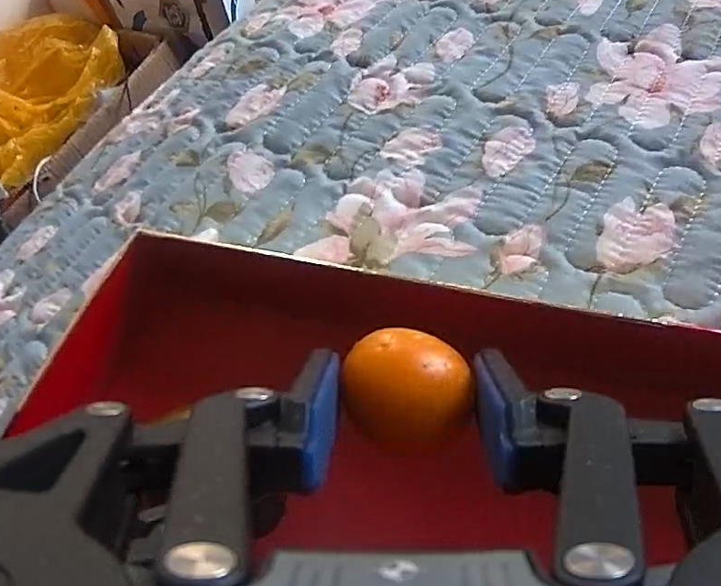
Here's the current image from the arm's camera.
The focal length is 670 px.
Question: The point at (x=701, y=104) — depth?
Answer: 10.3 inches

Question: What depth does the camera see the point at (x=409, y=223) at?
Answer: 10.6 inches

Question: distance from the point at (x=481, y=210) to the point at (x=704, y=348)?
Answer: 4.4 inches

Question: Which object, the point at (x=321, y=342) or the point at (x=605, y=473), has more distance to the camera?
Answer: the point at (x=321, y=342)

